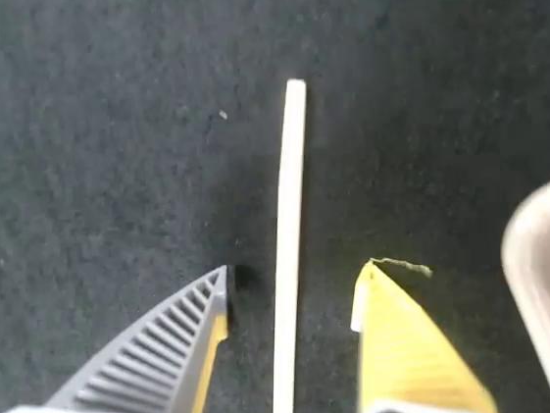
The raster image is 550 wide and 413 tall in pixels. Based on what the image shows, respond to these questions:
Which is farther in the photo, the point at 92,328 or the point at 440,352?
the point at 92,328

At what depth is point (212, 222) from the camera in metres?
0.124

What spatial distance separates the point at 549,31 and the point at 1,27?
0.139 m

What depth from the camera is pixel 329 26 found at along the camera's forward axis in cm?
11.2

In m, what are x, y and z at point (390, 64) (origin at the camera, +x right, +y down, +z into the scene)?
(0.029, -0.035, 0.114)

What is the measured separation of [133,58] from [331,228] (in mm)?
69

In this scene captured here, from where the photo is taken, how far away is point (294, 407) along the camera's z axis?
5.22 inches

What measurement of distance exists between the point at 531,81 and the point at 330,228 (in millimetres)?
61

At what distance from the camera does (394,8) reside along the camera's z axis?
11.1 cm

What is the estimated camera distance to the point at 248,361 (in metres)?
0.130

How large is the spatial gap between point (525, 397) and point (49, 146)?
0.497 feet

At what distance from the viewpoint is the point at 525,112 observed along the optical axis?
0.115 meters

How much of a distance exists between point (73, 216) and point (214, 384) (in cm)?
6.4

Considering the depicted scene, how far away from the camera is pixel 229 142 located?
0.119 metres

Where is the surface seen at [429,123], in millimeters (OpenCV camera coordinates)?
(39, -21, 116)

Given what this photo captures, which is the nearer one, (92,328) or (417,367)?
(417,367)

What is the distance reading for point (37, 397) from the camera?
0.137 m

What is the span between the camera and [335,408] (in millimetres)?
131

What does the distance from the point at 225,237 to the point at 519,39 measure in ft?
0.291

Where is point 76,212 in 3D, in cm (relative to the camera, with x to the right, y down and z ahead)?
(-5.7, 0.2, 12.5)
